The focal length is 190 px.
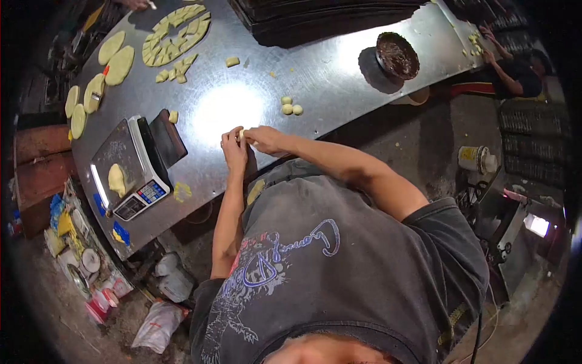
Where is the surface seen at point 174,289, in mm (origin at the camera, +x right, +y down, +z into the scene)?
(-1079, 933, 1236)

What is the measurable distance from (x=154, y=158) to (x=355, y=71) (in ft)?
2.677

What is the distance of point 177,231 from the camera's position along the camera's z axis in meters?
1.508

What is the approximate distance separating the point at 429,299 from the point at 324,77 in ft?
2.159

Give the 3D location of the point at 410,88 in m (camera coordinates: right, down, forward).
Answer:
(0.496, -0.417, 0.595)

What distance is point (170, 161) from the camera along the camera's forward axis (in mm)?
567

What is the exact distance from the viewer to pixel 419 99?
39.38 inches

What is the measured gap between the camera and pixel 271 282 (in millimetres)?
188

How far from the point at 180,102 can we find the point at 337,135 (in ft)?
3.989

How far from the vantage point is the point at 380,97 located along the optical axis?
59.2 cm

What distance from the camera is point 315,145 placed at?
406 millimetres

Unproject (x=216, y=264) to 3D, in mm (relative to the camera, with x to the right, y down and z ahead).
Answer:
(-165, 168, 353)

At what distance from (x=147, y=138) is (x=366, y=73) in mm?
873

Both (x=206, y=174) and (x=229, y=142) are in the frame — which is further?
(x=206, y=174)

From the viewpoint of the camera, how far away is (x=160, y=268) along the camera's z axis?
1.194 m

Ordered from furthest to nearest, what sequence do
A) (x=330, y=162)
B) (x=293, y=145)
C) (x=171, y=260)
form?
(x=171, y=260) > (x=293, y=145) > (x=330, y=162)

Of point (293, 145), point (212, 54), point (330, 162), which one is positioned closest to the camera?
point (330, 162)

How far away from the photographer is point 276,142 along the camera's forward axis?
1.592 ft

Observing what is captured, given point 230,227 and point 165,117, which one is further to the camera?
point 165,117

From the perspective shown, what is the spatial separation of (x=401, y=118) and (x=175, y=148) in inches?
69.37

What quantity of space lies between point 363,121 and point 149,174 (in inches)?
60.02

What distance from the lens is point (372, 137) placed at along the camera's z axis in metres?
1.471

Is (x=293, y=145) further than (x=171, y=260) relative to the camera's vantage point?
No
